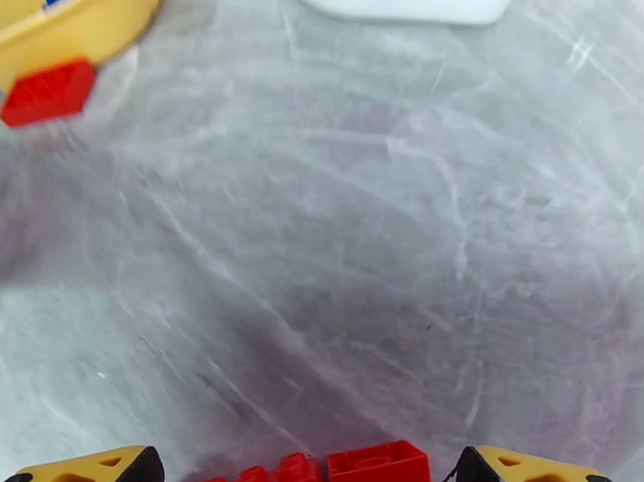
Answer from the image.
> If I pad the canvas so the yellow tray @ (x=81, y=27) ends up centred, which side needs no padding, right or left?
right
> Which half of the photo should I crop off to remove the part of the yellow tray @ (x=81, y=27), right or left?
left
